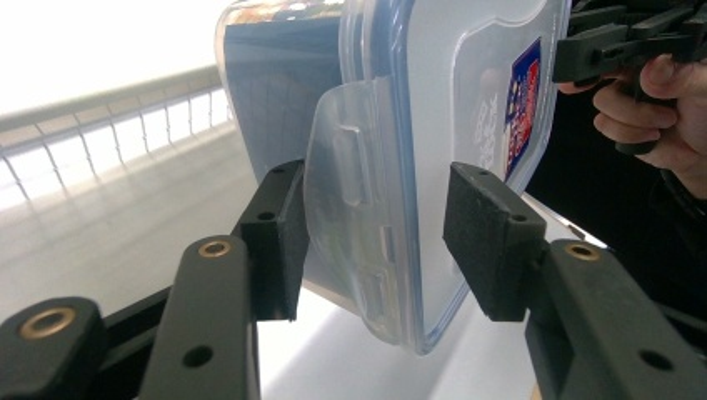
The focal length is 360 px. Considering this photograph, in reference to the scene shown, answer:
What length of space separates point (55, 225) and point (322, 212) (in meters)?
0.266

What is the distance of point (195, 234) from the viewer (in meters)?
0.314

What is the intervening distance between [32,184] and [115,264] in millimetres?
113

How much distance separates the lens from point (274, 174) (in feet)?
0.364

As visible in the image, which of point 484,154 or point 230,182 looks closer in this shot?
point 484,154

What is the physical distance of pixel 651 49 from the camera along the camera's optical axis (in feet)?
0.649

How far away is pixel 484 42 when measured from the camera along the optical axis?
15.1 centimetres

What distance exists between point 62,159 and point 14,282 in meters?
0.128

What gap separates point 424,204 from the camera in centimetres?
13.0

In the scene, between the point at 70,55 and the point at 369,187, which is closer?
the point at 369,187

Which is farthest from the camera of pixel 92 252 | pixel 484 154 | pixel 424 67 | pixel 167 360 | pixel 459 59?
pixel 92 252

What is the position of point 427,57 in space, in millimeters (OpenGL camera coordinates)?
(22, 42, -105)

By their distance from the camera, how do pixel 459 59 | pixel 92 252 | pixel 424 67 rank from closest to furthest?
pixel 424 67 < pixel 459 59 < pixel 92 252

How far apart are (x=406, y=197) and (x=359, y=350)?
0.230 meters

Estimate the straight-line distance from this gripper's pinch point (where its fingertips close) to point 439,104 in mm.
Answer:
41

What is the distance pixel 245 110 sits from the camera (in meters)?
0.156

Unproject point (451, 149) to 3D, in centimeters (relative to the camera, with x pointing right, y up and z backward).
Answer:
(3.9, 2.1, -14.7)

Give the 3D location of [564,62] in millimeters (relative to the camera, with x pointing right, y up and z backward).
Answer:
(117, 77, -199)

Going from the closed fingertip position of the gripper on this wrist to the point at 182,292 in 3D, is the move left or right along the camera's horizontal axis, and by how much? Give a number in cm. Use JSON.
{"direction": "left", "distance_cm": 3.5}

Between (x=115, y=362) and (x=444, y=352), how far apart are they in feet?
1.027

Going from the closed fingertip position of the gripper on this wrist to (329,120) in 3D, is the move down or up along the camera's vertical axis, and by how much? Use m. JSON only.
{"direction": "up", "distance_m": 0.020}

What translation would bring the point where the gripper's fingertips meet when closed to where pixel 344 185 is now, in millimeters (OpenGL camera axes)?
(-8, 0, -14)

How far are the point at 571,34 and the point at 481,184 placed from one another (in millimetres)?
208

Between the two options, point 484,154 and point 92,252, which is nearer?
point 484,154

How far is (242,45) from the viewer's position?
0.432ft

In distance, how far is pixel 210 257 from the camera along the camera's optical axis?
0.073 m

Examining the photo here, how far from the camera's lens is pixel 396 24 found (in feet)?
0.294
